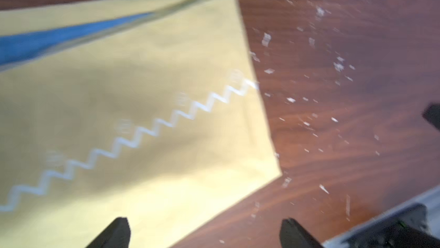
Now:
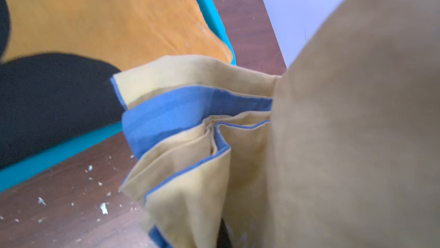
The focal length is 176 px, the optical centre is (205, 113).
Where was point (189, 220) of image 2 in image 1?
moved
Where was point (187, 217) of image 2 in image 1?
moved
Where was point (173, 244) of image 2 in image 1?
moved
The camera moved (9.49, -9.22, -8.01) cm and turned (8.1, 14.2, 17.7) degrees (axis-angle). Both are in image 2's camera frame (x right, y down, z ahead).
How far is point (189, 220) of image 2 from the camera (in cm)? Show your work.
In image 1: it moved, so can't triangulate
Estimated depth: about 6.7 cm
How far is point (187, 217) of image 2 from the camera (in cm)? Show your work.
In image 1: it moved, so can't triangulate
Estimated depth: about 6.7 cm
